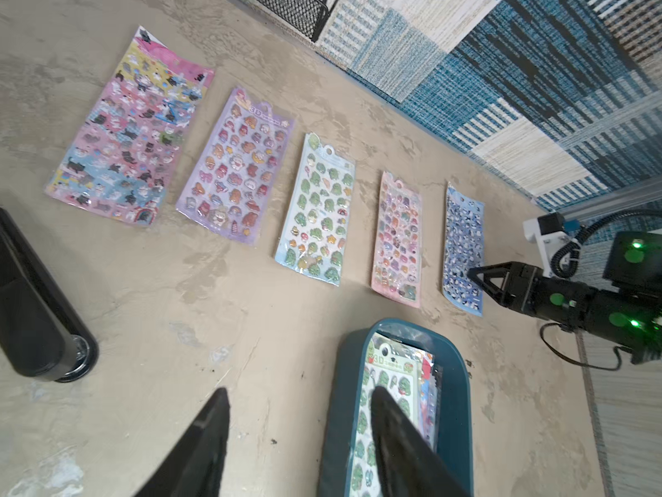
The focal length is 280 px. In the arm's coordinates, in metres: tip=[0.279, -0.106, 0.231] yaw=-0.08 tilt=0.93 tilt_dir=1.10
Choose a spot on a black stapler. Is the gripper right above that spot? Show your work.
Black stapler: at (15, 291)
Going straight down, the gripper lands at: (202, 369)
Gap right in the picture ≈ -0.135 m
Gap up in the picture ≈ 0.050 m
Picture right, in the arm's axes = (cos(yaw), sin(yaw)) = (cos(-0.08), sin(-0.08)) = (0.997, -0.080)
Picture up, in the arm's axes = (-sin(yaw), cos(yaw)) = (0.080, 0.997)
Move = gap right · picture right + gap up · picture up = -0.135 · (0.997, -0.080) + 0.050 · (0.080, 0.997) = (-0.131, 0.061) m
Target = tip + move = (0.279, -0.106) + (-0.131, 0.061) = (0.148, -0.045) m
Length of the move = √((-0.131)² + 0.061²) = 0.145 m
Lined up (within 0.02 m)? 0.145 ≥ 0.02, so no
